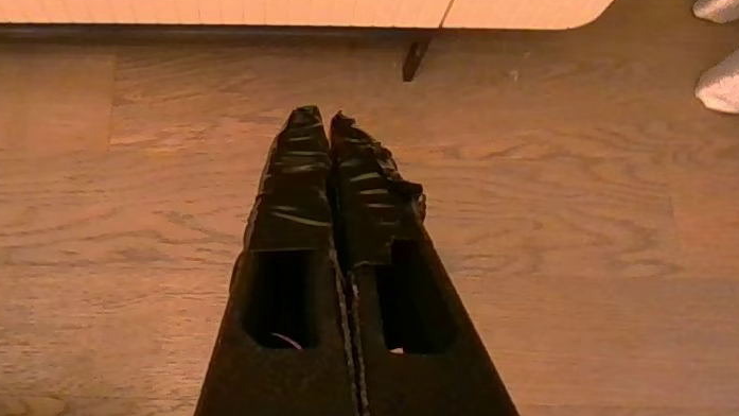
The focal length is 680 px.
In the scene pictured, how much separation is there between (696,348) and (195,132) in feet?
1.854

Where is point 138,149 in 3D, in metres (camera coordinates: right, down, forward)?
(-0.256, -0.065, 0.725)

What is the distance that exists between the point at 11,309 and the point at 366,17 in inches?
18.19

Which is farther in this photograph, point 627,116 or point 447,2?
point 627,116

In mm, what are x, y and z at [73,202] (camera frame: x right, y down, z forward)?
(-319, -6, 696)

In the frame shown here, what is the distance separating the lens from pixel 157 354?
66.5 centimetres

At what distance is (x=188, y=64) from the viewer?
0.764 metres

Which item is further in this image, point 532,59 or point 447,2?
point 532,59

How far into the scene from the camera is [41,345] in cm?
65.0

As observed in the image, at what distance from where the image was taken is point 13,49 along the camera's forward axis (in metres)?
0.737

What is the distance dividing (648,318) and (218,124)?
0.494m

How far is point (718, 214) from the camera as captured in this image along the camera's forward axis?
80.3 centimetres

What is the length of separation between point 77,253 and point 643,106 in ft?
2.146

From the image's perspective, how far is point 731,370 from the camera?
0.749 meters

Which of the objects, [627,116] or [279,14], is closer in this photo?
[279,14]

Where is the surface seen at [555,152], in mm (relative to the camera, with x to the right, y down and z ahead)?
(202, -63, 797)

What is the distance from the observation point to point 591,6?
66.5 cm

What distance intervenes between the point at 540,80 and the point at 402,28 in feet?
0.605

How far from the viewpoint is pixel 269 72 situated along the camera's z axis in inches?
30.57

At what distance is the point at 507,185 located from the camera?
2.549 ft

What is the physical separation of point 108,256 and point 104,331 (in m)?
0.078
